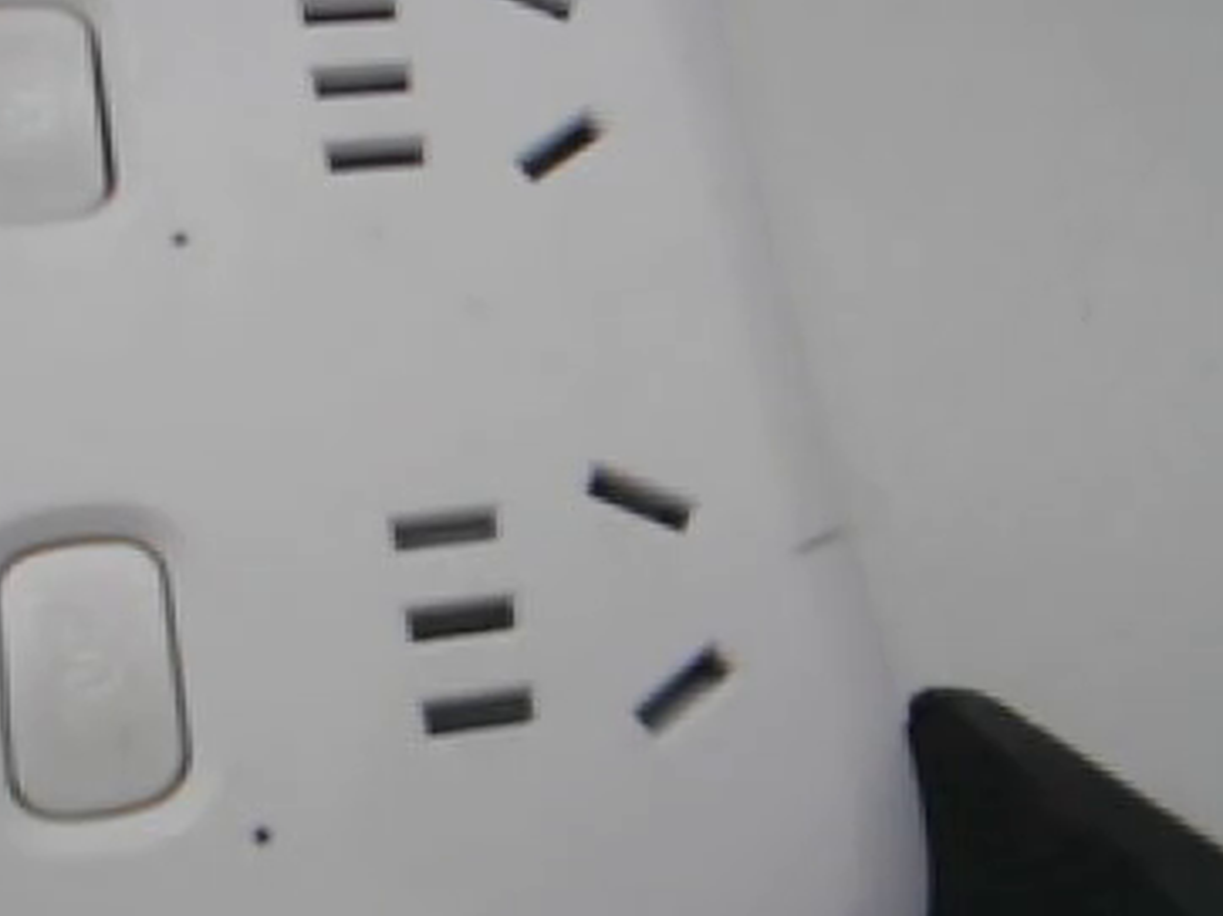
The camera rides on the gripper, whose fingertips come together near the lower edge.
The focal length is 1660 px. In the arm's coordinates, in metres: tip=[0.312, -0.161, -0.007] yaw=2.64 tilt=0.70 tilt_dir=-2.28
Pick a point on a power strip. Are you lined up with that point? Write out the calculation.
Power strip: at (373, 748)
Spot straight below the gripper: (395, 878)
Gap right in the image ≈ -0.006 m
Gap up in the image ≈ 0.006 m
Image right, in the arm's axes = (cos(yaw), sin(yaw)) = (cos(2.64), sin(2.64)) = (-0.877, 0.481)
Image up, in the arm's axes = (-sin(yaw), cos(yaw)) = (-0.481, -0.877)
Move = gap right * image right + gap up * image up = -0.006 * (-0.877, 0.481) + 0.006 * (-0.481, -0.877) = (0.002, -0.008) m
New position = tip + move = (0.312, -0.161) + (0.002, -0.008) = (0.314, -0.169) m
Distance to move = sqrt(0.002^2 + (-0.008)^2) = 0.008 m
Lined up (within 0.02 m)? 0.008 < 0.02, so yes
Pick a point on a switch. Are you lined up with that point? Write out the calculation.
Switch: at (82, 610)
Spot straight below the gripper: (395, 878)
Gap right in the image ≈ -0.023 m
Gap up in the image ≈ 0.013 m
Image right, in the arm's axes = (cos(yaw), sin(yaw)) = (cos(2.64), sin(2.64)) = (-0.877, 0.481)
Image up, in the arm's axes = (-sin(yaw), cos(yaw)) = (-0.481, -0.877)
Move = gap right * image right + gap up * image up = -0.023 * (-0.877, 0.481) + 0.013 * (-0.481, -0.877) = (0.014, -0.022) m
New position = tip + move = (0.312, -0.161) + (0.014, -0.022) = (0.326, -0.183) m
Distance to move = sqrt(0.014^2 + (-0.022)^2) = 0.026 m
Lined up (within 0.02 m)? 0.026 >= 0.02, so no
